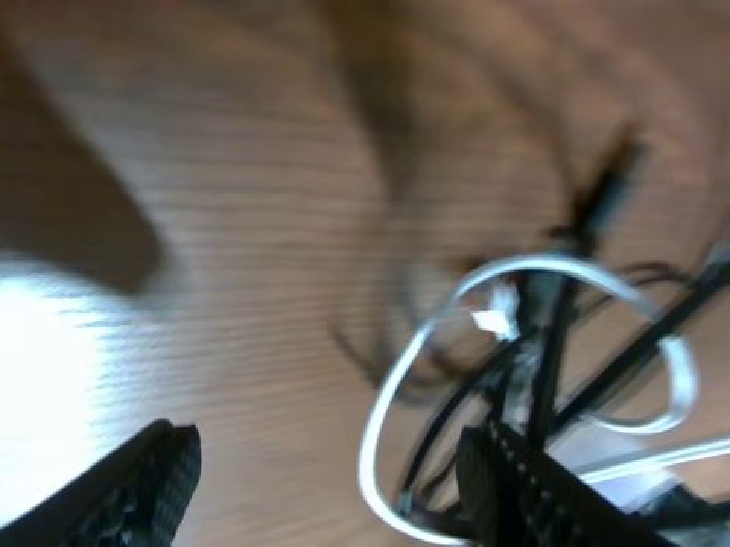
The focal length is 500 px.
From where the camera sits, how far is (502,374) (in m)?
0.206

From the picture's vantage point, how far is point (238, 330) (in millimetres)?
122

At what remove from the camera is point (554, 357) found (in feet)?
0.630

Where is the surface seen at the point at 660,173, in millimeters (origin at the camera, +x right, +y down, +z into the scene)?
(115, -39, 199)

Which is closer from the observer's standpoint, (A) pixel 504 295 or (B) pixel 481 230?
(B) pixel 481 230

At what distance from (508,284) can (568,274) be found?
0.026m

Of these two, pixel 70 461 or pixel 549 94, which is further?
pixel 549 94

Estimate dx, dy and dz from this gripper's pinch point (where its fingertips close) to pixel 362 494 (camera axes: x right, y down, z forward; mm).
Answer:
(6, 62, 118)

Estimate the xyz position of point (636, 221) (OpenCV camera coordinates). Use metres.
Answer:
(0.111, -0.021, 0.210)

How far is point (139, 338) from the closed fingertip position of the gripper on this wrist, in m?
0.049

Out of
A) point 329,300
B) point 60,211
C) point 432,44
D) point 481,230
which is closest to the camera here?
point 60,211

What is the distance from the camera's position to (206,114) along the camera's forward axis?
8.9 centimetres

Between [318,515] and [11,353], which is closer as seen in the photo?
[11,353]

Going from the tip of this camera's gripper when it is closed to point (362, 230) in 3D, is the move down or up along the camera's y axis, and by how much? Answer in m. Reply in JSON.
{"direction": "up", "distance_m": 0.045}

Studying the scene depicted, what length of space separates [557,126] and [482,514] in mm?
108

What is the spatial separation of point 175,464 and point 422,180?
8.7cm

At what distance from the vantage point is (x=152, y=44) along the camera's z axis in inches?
3.06

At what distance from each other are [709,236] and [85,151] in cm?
29.4

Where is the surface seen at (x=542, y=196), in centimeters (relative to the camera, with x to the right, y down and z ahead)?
(5.7, -2.5, 16.3)

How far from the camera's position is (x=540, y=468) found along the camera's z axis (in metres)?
0.076

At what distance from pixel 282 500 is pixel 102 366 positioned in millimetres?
103

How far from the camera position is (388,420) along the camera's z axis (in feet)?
0.623

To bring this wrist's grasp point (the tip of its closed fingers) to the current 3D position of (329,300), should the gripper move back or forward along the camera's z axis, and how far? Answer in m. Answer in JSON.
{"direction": "forward", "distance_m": 0.040}

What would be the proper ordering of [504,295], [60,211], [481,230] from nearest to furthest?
[60,211]
[481,230]
[504,295]

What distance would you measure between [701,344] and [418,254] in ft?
1.144

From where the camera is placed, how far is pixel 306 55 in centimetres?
9.3

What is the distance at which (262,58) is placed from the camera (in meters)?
0.089
